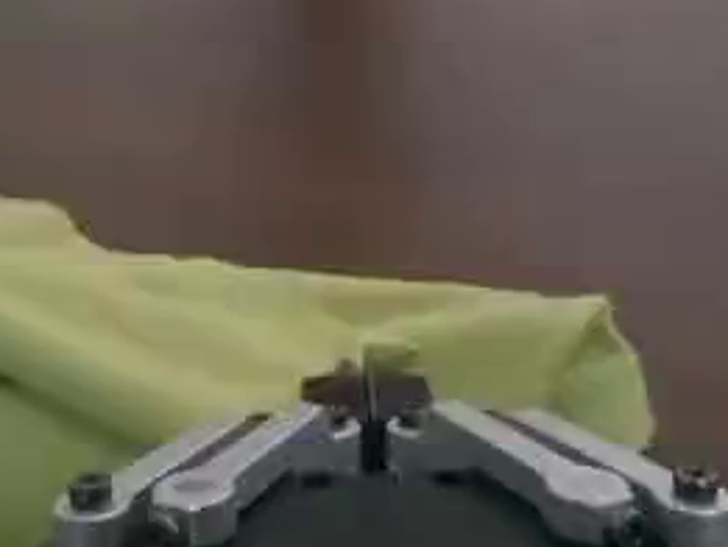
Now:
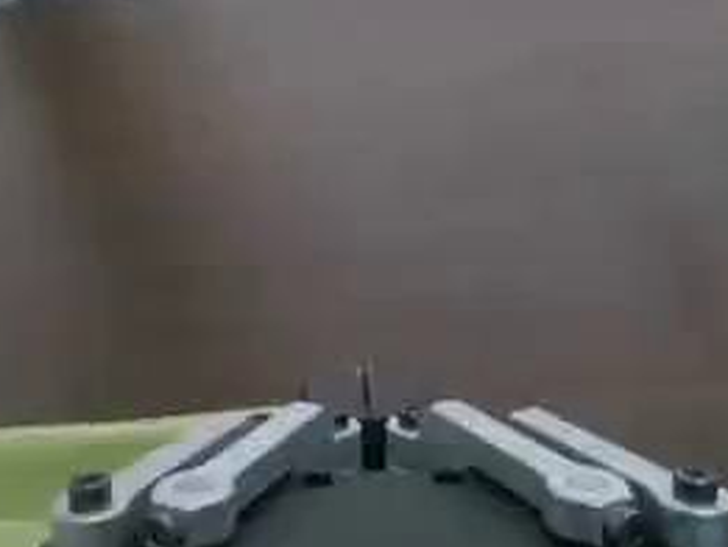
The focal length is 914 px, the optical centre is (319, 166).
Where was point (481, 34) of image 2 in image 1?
out of view
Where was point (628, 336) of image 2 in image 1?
out of view
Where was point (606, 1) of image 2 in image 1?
out of view
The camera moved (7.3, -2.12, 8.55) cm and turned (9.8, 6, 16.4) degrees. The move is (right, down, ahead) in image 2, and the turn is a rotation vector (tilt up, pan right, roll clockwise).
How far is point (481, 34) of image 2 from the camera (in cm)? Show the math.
Same point in image 1: out of view, so can't triangulate
Depth by eye ≈ 40.8 cm
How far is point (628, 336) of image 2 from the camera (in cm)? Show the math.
Same point in image 1: out of view, so can't triangulate
Depth by eye ≈ 24.8 cm
